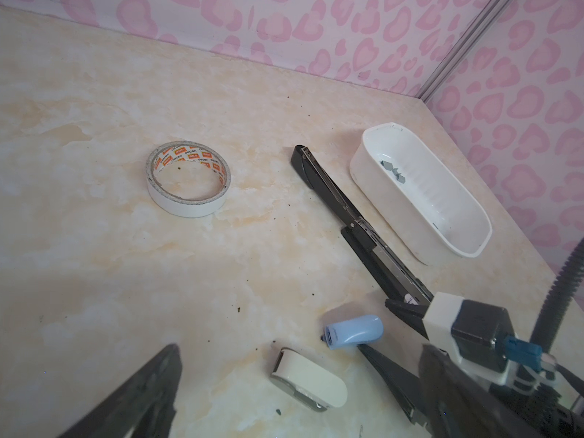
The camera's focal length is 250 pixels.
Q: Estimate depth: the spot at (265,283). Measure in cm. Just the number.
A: 27.8
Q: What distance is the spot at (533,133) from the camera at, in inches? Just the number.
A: 23.3
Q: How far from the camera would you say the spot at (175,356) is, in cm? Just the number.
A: 9.3
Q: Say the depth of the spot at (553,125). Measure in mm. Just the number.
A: 561
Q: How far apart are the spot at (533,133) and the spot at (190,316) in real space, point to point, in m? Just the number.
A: 0.831
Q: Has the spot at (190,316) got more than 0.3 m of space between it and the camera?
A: No.
